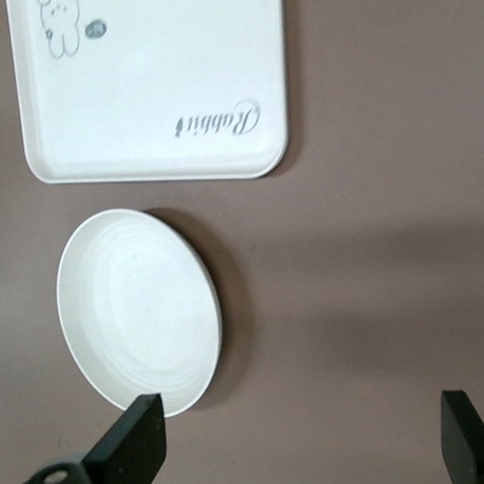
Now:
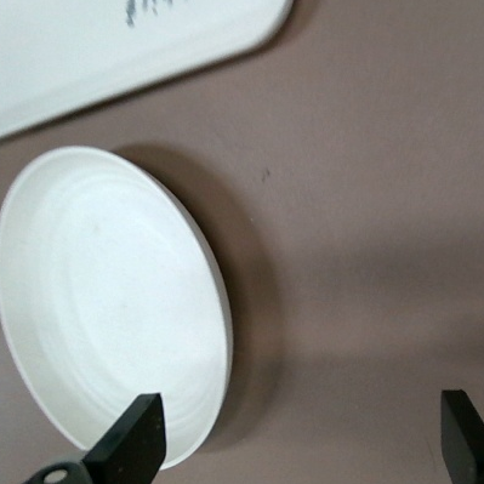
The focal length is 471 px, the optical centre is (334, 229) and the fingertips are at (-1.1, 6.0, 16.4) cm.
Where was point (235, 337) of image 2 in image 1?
[224, 338]
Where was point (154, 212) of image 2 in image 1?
[177, 254]
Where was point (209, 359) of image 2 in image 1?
[203, 351]
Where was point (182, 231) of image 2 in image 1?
[195, 269]
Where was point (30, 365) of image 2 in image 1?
[74, 341]
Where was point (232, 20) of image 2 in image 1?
[245, 154]
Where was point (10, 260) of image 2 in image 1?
[68, 271]
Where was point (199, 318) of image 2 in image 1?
[200, 323]
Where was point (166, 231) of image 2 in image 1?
[184, 267]
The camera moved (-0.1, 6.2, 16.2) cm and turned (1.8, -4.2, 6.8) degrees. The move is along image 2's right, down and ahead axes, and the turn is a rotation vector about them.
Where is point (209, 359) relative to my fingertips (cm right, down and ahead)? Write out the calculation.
Match in image 1: (203, 351)
Lens distortion: small
Corrected for the turn = (203, 351) rotated by (-1.8, 4.2, -6.8) degrees = (254, 377)
Parallax in x = 254 - 209 = 45 px
Pixels from centre = 254 - 334 = -80 px
Depth = (focal length * move right - pixels from centre * move ahead) / parallax = (471 * (-0.1) - (-80) * 16.2) / 45 = (-47.1 - (-1296)) / 45 = 1248.9 / 45 = 27.8 cm
Right of the camera = (x - centre x) * depth / focal length = (209 - 334) * 27.8 / 471 = -7.4 cm
Down from the camera = (y - centre y) * depth / focal length = (359 - 229) * 27.8 / 471 = 7.7 cm
From the fingertips = (right, down, depth) - fingertips = (-7.4, 7.7, 27.8) - (-1.1, 6.0, 16.4) = (-6.3, 1.7, 11.4) cm
Is that point where the fingertips would close? no
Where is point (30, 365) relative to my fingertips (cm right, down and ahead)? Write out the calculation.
Match in image 1: (74, 341)
Lens distortion: small
Corrected for the turn = (74, 341) rotated by (-1.8, 4.2, -6.8) degrees = (131, 380)
Parallax in x = 131 - 30 = 101 px
Pixels from centre = 131 - 334 = -203 px
Depth = (focal length * move right - pixels from centre * move ahead) / parallax = (471 * (-0.1) - (-203) * 16.2) / 101 = (-47.1 - (-3288.6)) / 101 = 3241.5 / 101 = 32.1 cm
Right of the camera ≈ -20.9 cm
Down from the camera ≈ 9.4 cm
From the fingertips = (right, down, depth) - fingertips = (-20.9, 9.4, 32.1) - (-1.1, 6.0, 16.4) = (-19.8, 3.4, 15.7) cm
Is that point where the fingertips would close? no
